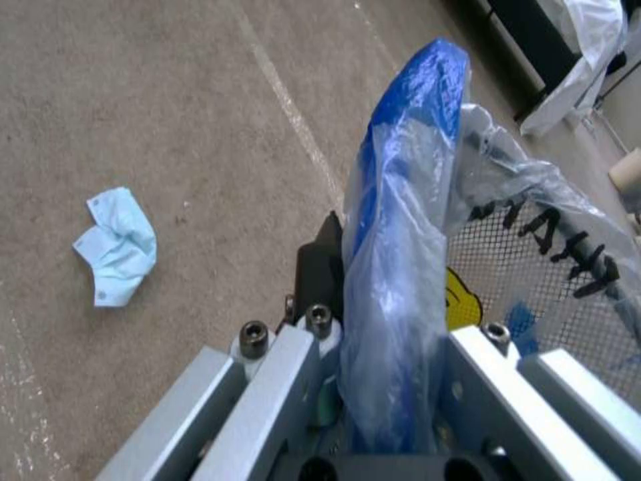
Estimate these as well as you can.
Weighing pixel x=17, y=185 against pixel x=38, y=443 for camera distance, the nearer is pixel x=38, y=443.
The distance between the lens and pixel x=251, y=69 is 69.8cm.
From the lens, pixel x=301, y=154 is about 68.0cm away.
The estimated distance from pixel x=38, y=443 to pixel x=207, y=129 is 39.6cm.
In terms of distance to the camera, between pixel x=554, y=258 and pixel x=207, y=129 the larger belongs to pixel x=207, y=129.
